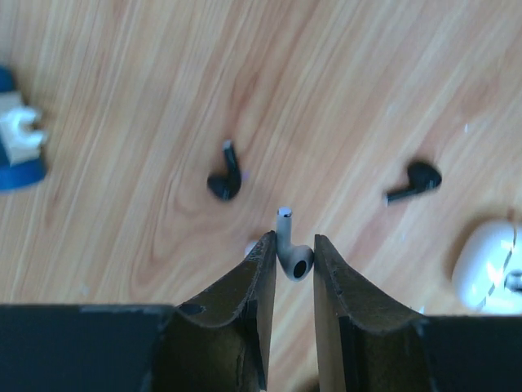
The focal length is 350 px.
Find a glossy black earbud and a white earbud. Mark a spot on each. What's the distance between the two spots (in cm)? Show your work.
Glossy black earbud: at (422, 173), depth ≈ 18.3 cm
White earbud: at (295, 256), depth ≈ 14.0 cm
Offset in the image plane ≈ 7.5 cm
Depth offset = 18.3 − 14.0 = 4.3 cm
Straight-line distance = √(offset in the image plane² + depth offset²) = √(7.5² + 4.3²) = 8.6 cm
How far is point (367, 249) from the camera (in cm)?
20.8
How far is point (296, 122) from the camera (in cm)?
18.5
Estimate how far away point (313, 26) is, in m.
0.168
